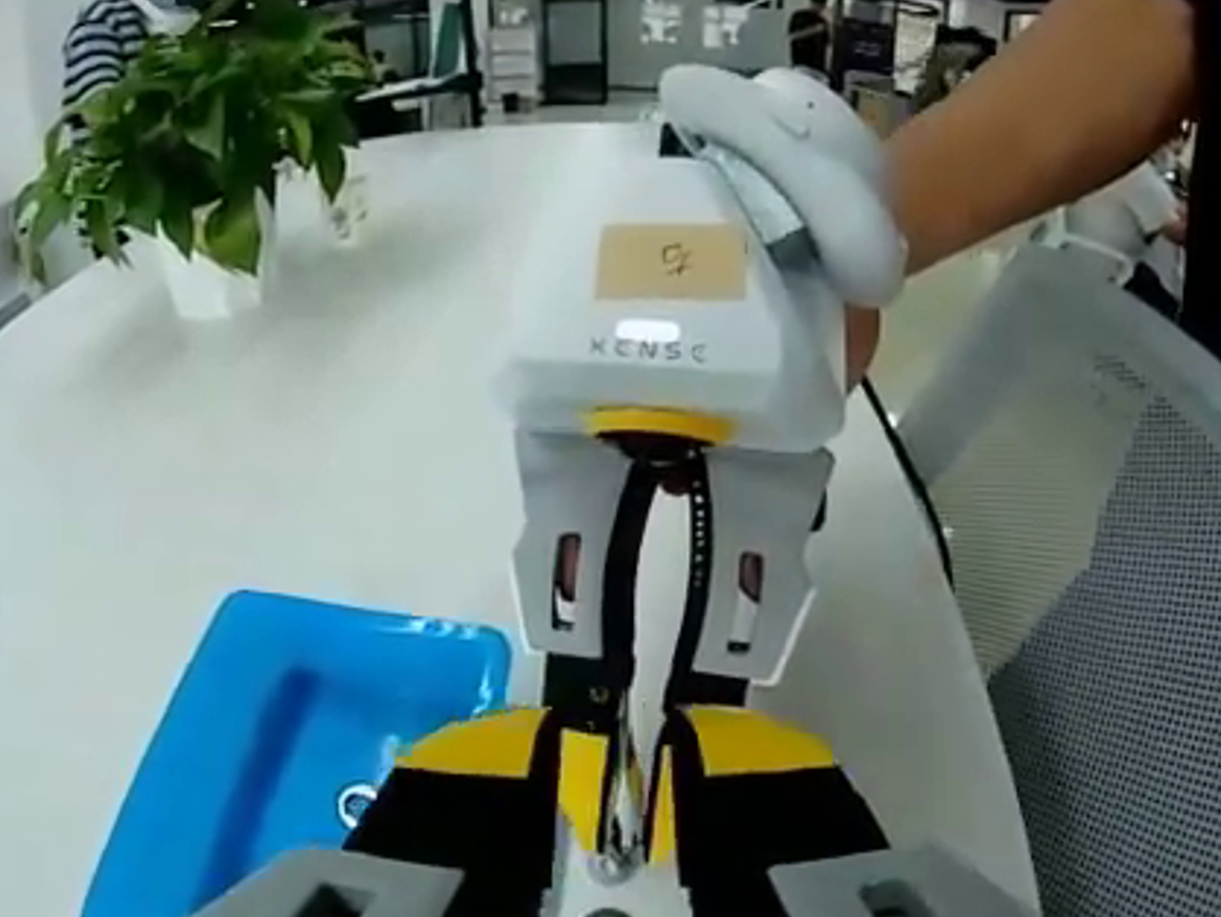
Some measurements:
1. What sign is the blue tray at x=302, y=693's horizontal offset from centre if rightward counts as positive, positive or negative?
Negative
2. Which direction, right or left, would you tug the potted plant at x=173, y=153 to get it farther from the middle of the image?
Left
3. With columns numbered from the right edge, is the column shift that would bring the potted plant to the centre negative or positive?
Negative
